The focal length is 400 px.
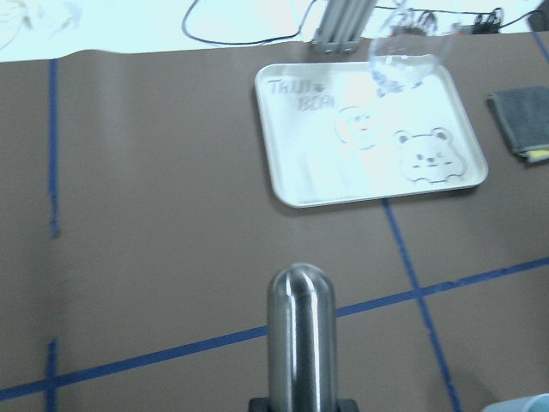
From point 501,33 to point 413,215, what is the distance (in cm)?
43.9

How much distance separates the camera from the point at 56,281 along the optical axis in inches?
16.61

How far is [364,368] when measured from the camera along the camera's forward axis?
1.435 feet

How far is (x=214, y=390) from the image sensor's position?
403 mm

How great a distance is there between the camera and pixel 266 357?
424mm

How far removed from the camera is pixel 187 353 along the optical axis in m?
0.412

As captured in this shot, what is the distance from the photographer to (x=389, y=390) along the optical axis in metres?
0.432

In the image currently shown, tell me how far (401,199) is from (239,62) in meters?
0.304

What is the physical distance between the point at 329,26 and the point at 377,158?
0.661 feet

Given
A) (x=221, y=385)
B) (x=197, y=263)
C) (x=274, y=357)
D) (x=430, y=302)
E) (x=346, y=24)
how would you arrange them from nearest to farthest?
(x=274, y=357) → (x=221, y=385) → (x=197, y=263) → (x=430, y=302) → (x=346, y=24)

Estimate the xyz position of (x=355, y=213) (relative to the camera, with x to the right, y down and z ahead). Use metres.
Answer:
(0.105, 0.007, 0.517)

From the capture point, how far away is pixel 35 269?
424 mm

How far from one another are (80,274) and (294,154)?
0.974 feet

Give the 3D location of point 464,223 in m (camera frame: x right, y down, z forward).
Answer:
(0.258, 0.022, 0.540)

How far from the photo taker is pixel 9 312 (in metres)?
0.402

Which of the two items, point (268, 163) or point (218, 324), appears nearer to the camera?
point (218, 324)

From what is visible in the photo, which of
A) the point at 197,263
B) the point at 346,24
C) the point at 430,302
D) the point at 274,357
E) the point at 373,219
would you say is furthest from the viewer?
the point at 346,24

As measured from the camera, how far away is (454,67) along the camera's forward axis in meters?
0.664

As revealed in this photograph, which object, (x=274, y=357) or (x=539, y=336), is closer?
(x=274, y=357)

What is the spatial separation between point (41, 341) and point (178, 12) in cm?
56.0

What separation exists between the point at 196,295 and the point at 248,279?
0.061m

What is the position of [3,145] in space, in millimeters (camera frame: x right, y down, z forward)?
(-323, -74, 473)

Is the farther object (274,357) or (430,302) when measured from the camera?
(430,302)
